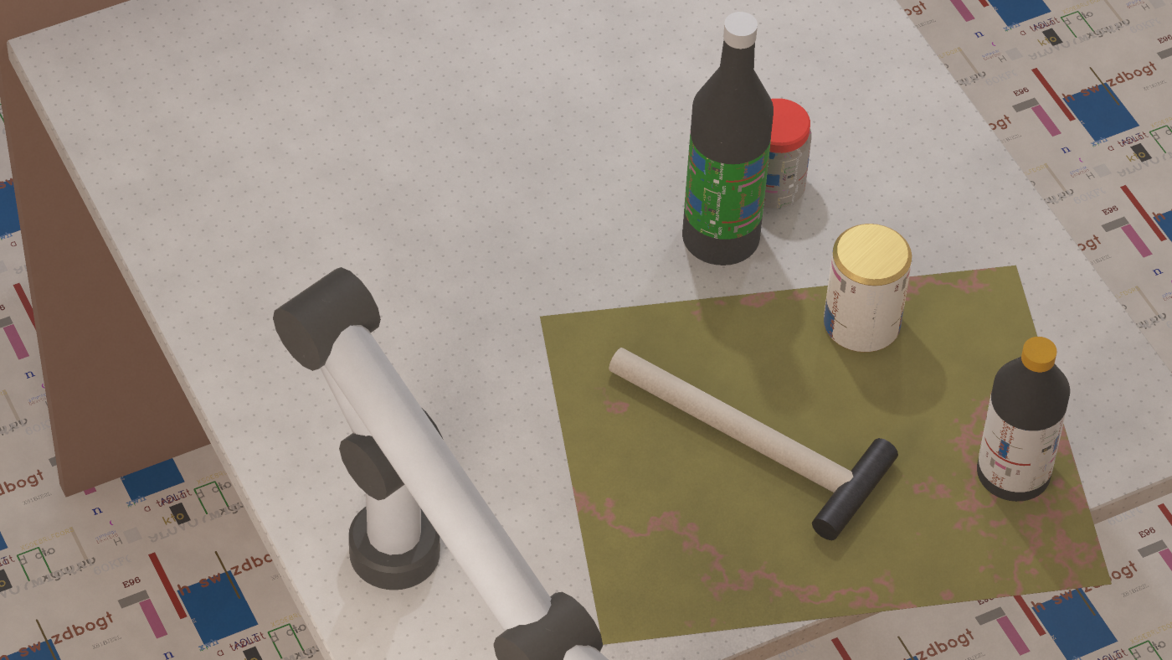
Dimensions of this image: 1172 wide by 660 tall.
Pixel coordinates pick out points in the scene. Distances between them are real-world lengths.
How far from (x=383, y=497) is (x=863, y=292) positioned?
520mm

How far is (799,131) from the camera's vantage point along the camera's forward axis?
132.51 inches

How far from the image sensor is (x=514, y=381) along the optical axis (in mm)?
3294

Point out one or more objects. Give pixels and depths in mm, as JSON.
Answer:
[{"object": "hammer", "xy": [768, 442], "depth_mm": 3229}]

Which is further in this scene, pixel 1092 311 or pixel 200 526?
pixel 200 526

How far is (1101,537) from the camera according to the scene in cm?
417.1

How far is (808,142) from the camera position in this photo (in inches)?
133.13

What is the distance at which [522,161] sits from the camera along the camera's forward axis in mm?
3461

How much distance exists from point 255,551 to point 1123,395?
4.032ft

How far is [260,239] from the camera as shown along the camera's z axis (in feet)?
11.12

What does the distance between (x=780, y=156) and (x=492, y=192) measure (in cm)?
28.8

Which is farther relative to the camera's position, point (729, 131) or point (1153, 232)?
point (1153, 232)

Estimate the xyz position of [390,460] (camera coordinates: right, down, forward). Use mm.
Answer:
(-165, 110, 2965)

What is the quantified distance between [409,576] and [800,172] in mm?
588

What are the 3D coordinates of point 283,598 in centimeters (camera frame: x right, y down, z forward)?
(-35.3, 31.3, 408.4)

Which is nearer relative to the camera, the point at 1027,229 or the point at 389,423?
the point at 389,423

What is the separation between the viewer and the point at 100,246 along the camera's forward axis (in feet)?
12.62

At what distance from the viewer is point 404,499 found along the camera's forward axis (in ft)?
10.06
